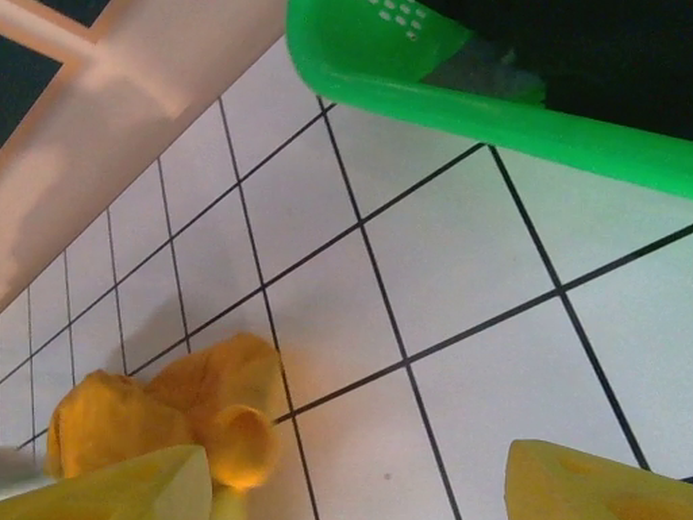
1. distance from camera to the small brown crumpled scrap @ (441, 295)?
I can't tell, because I don't see any small brown crumpled scrap.
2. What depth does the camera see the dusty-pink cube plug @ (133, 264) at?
I can't tell, because I don't see any dusty-pink cube plug.
